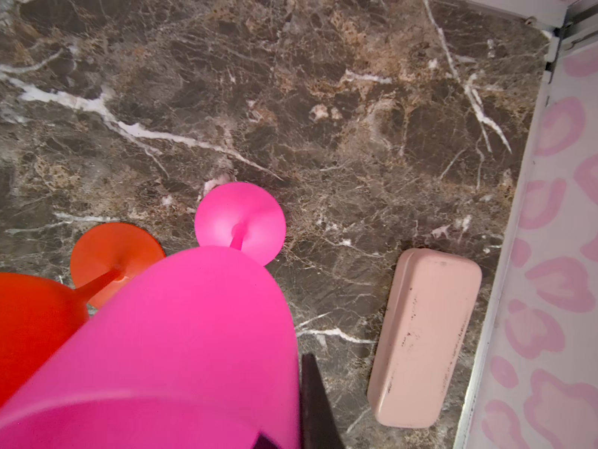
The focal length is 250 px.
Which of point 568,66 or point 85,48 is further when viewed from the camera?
point 568,66

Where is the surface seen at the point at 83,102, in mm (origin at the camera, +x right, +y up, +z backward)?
(-162, 86, -188)

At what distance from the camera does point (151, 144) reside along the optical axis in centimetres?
19.9

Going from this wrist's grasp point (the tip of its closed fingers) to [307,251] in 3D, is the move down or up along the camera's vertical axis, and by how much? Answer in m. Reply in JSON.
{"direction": "up", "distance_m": 0.027}

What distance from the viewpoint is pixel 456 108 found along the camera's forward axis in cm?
23.3

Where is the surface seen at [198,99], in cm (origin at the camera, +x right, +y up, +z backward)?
(-8.0, 9.3, -19.9)

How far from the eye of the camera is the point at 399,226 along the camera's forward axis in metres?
0.243

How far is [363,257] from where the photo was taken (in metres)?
0.242

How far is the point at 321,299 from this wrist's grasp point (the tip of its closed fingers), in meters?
0.151

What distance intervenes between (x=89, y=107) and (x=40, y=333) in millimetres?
162

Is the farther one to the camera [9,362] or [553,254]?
[553,254]

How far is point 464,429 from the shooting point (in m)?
0.302

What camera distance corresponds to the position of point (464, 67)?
0.751 ft

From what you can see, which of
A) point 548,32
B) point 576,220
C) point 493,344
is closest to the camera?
point 548,32

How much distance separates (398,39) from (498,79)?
0.104m

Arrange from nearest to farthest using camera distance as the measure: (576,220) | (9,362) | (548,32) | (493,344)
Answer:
(9,362)
(548,32)
(576,220)
(493,344)

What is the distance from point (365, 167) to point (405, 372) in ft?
0.594

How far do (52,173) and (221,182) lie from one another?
0.126 m

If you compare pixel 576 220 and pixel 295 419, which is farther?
pixel 576 220

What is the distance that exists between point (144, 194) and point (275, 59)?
14.8 cm

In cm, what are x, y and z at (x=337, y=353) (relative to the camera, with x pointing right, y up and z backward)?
(3.9, -12.2, -25.4)

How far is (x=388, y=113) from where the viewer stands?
0.224 m

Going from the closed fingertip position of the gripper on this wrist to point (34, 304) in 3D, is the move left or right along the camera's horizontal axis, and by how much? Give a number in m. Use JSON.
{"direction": "left", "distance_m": 0.110}

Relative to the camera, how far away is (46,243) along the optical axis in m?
0.198

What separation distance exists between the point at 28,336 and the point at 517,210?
391mm

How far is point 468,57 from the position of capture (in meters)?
0.228

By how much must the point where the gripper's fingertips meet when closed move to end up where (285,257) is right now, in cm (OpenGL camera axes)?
(-1.0, 2.2, -13.6)
